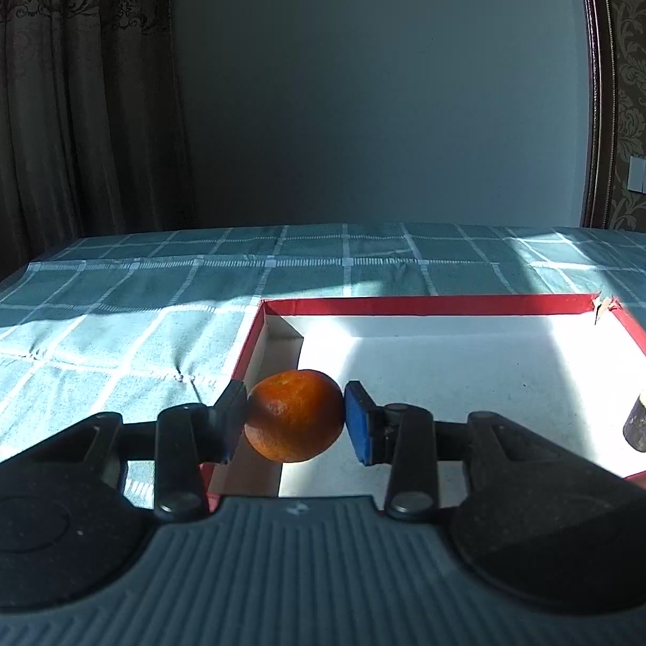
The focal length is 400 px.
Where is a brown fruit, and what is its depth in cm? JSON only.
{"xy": [297, 415], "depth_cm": 13.2}
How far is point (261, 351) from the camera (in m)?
0.300
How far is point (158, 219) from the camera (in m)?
1.185
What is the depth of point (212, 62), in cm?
107.5
